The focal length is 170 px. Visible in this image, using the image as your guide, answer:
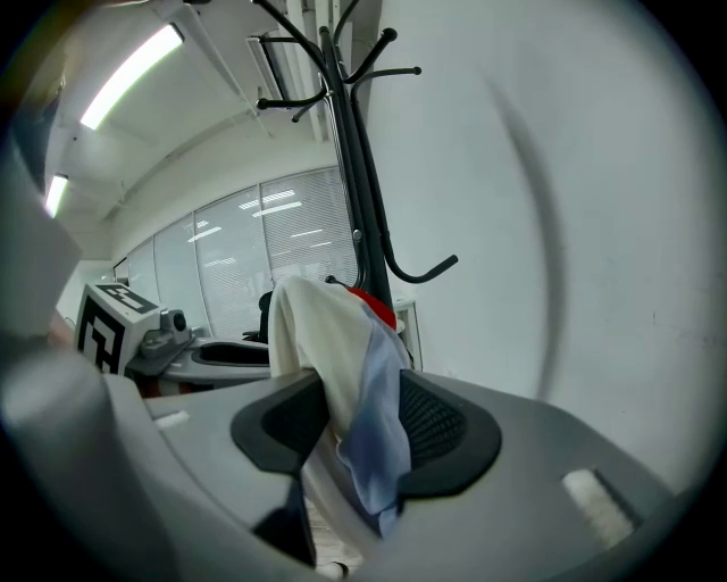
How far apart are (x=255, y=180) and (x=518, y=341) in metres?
2.705

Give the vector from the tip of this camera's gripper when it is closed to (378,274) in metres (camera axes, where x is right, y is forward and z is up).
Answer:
(0.022, 0.119, 0.068)

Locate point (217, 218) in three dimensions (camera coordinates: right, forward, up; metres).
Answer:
(-1.928, 1.723, 0.866)

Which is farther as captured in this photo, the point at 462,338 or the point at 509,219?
the point at 462,338

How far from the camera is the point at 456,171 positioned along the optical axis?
51.5 cm

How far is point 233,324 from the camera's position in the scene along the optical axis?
1.873 m

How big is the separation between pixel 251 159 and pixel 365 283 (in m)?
2.649

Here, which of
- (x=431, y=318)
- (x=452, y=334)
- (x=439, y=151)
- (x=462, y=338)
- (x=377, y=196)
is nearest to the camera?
(x=377, y=196)

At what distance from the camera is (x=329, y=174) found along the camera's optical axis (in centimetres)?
180.3

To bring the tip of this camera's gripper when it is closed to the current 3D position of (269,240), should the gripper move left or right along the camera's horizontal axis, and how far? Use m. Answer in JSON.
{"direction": "left", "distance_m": 1.127}

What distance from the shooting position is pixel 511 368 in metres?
0.419

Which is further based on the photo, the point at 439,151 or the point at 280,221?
the point at 280,221

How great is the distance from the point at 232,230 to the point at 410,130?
217.4 cm

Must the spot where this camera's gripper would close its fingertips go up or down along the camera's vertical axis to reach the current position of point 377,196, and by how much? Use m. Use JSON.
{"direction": "up", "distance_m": 0.178}

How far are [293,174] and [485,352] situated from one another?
239.7cm

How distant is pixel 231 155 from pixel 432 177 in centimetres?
268.5

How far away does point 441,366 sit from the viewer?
984 millimetres

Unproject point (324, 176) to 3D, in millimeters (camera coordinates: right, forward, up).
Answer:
(-505, 1802, 1286)

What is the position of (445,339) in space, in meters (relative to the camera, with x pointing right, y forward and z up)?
(0.435, 0.883, -0.295)

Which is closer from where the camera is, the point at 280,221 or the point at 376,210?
the point at 376,210

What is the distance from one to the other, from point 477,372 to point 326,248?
1757mm

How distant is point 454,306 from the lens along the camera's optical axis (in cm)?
73.9

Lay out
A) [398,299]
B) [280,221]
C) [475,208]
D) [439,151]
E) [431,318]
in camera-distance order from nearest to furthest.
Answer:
[475,208]
[439,151]
[431,318]
[398,299]
[280,221]

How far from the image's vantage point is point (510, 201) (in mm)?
343

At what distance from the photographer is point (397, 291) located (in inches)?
67.52

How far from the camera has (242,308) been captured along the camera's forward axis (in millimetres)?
1866

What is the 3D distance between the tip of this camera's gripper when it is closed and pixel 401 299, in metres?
1.328
